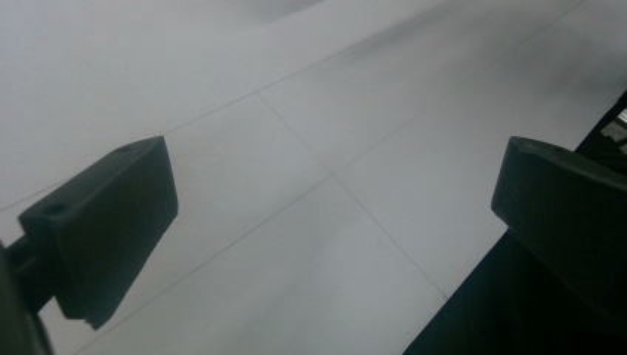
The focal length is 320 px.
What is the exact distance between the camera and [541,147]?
0.258 feet

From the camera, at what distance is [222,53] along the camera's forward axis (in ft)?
0.882

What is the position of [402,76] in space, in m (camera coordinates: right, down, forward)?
(0.082, -0.093, 0.293)

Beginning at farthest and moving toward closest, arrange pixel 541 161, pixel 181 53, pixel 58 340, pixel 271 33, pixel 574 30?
pixel 574 30 > pixel 271 33 > pixel 181 53 > pixel 58 340 > pixel 541 161

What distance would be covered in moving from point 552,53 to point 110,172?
444 mm

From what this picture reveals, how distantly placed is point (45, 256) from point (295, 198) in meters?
0.165

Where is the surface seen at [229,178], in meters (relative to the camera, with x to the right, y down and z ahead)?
(-0.056, 0.000, 0.213)

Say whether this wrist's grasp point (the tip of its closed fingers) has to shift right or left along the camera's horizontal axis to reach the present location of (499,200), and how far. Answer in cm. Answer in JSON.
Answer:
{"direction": "right", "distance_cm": 4.7}

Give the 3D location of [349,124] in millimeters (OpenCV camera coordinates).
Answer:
(28, -42, 253)

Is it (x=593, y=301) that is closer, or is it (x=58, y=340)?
(x=593, y=301)

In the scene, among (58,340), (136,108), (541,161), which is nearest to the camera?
(541,161)

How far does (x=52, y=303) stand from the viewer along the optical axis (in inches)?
6.32

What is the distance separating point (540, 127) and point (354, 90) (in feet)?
0.575

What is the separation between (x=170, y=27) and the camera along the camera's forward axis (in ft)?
0.900

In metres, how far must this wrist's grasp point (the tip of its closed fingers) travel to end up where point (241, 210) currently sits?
0.111

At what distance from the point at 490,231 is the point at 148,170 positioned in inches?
9.01

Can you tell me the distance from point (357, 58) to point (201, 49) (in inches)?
5.36

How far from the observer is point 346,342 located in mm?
176

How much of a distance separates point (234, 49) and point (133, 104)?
0.311ft

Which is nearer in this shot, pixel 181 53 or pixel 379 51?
pixel 181 53

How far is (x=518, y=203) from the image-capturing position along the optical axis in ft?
0.268

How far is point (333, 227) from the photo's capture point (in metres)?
0.209

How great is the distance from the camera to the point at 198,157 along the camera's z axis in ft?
0.712

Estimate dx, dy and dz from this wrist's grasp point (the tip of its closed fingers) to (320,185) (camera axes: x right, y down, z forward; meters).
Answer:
(0.000, 0.010, 0.114)

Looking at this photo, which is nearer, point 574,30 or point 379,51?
point 379,51

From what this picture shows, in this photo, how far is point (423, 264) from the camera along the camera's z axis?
207mm

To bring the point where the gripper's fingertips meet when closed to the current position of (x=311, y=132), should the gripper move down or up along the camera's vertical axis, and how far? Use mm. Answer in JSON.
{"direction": "up", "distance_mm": 30}
